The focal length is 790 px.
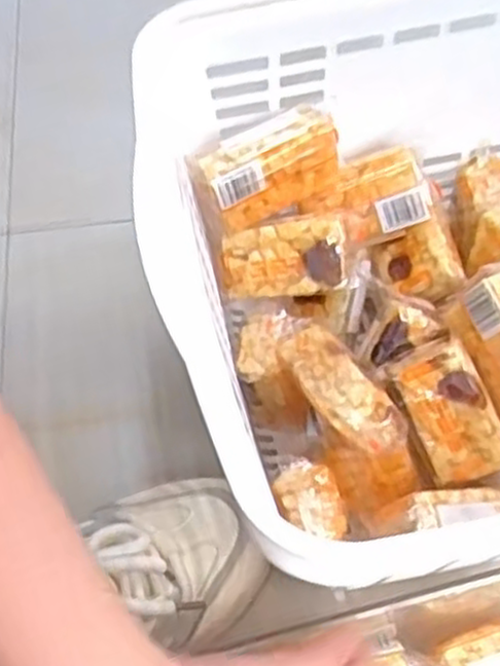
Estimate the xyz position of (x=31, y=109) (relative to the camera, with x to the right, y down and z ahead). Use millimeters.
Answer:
(-202, -206, 716)

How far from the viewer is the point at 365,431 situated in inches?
16.67

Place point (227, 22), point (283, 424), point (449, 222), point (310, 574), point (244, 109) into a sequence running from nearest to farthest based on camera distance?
point (310, 574) < point (227, 22) < point (244, 109) < point (283, 424) < point (449, 222)

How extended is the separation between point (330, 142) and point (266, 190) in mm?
46

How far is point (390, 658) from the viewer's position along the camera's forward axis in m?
0.41

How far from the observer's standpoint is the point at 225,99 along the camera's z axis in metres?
0.46

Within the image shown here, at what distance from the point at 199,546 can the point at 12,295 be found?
0.26 meters

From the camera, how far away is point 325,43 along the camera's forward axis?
44.6cm

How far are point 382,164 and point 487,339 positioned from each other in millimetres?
126

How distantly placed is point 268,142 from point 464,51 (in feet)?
0.42

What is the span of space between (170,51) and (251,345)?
17.7 centimetres

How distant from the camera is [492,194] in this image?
52.2cm

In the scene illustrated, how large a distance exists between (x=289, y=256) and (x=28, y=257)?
0.25 meters

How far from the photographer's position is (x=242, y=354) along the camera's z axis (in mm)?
485

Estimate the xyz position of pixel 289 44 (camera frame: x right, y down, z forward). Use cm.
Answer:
(2.2, -16.1, 44.2)

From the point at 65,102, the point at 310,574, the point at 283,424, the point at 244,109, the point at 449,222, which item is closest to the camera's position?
the point at 310,574

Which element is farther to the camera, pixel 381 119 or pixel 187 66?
pixel 381 119

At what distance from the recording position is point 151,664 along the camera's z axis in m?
0.26

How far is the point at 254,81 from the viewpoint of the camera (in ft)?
1.50

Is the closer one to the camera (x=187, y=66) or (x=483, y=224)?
(x=187, y=66)

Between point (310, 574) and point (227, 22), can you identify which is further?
point (227, 22)

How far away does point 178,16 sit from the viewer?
415 millimetres

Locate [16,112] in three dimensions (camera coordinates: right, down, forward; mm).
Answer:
(-212, -201, 705)
